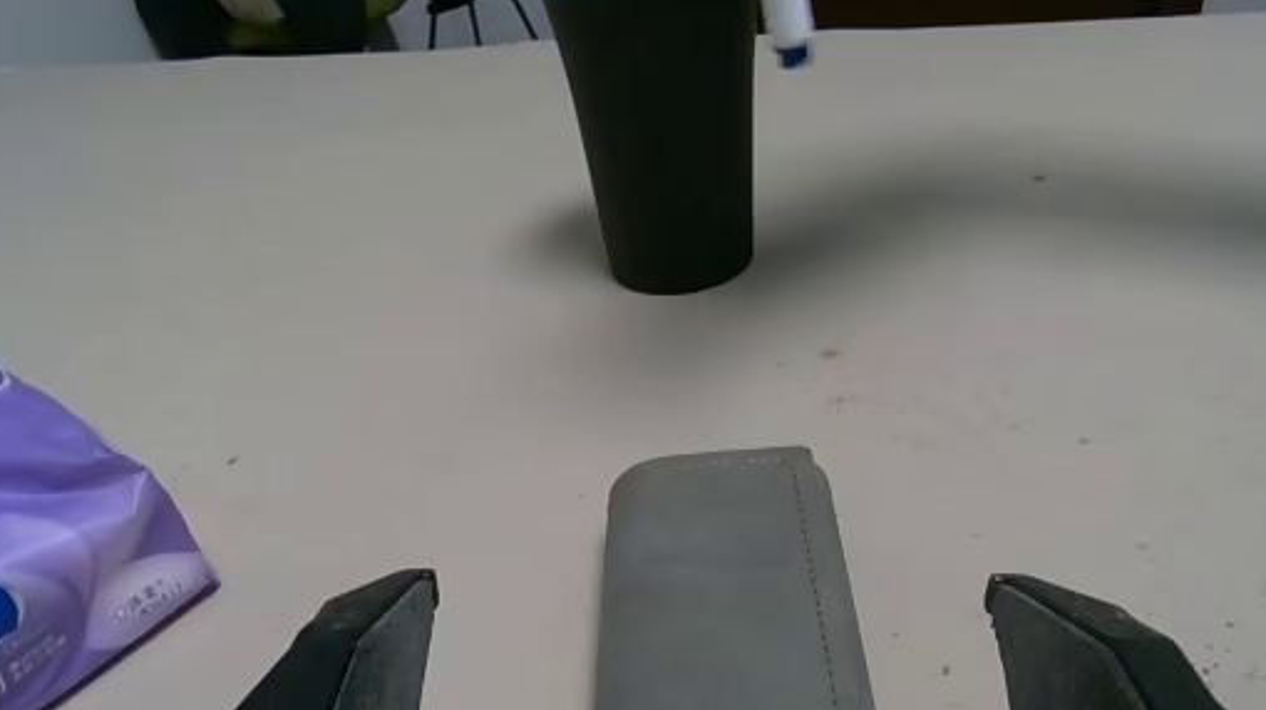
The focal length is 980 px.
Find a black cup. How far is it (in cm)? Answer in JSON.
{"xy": [654, 16], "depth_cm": 31.2}
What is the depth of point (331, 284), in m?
0.44
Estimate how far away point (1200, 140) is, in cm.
42.8
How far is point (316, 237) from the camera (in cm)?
49.1
